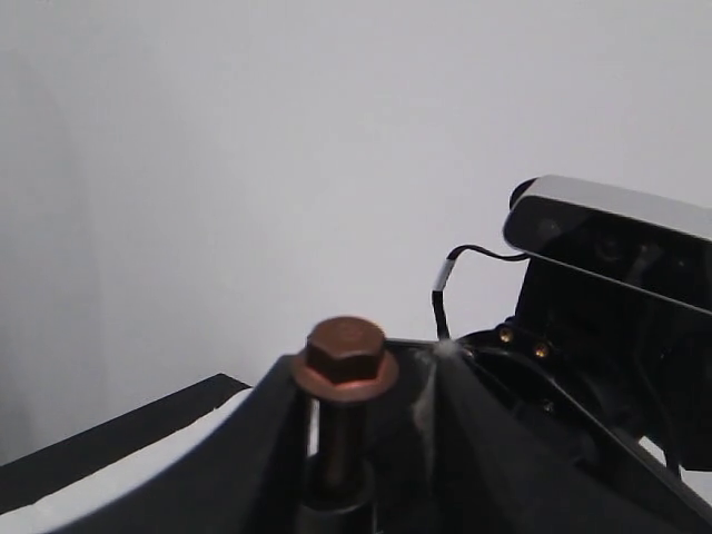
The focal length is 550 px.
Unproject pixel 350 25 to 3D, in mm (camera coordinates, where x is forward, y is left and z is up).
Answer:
(647, 7, 256)

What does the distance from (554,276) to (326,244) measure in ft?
1.751

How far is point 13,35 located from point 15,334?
1.752ft

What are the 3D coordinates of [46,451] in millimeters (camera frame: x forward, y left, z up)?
(585, 328, -220)

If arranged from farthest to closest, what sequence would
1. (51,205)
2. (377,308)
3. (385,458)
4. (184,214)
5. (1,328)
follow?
(1,328)
(51,205)
(184,214)
(377,308)
(385,458)

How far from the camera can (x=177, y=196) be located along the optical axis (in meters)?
0.819

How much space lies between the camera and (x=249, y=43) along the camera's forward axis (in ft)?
2.345

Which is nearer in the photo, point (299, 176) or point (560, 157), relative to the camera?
point (560, 157)

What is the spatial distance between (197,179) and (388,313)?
13.43 inches

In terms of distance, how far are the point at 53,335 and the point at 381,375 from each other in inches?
41.51

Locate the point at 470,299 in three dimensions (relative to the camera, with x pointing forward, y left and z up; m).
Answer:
(0.648, -0.133, -0.067)

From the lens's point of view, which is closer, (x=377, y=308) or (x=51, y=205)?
(x=377, y=308)

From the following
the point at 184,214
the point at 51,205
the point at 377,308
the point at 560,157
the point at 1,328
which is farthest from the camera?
the point at 1,328

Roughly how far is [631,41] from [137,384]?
856mm

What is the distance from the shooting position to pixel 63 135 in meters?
0.902

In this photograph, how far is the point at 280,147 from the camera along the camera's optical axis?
72.3 centimetres

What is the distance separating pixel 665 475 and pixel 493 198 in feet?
1.556

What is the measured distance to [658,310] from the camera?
189 mm

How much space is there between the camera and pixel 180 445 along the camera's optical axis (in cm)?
64.1

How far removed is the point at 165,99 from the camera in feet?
2.613

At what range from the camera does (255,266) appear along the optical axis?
77.9 centimetres

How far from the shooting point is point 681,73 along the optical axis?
1.671 feet

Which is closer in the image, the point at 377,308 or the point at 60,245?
the point at 377,308
